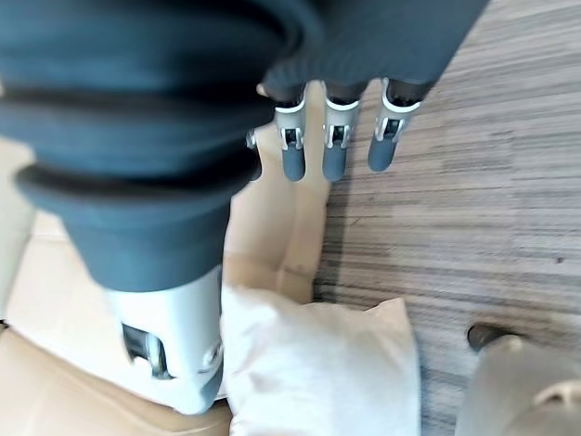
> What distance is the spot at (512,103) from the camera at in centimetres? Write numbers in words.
Sixty-six centimetres
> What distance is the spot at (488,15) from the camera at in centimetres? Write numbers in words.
Seventy-five centimetres
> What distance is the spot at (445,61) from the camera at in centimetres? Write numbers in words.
Seven centimetres
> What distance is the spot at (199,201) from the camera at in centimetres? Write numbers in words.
Six centimetres
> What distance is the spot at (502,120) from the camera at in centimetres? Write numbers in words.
Sixty-six centimetres
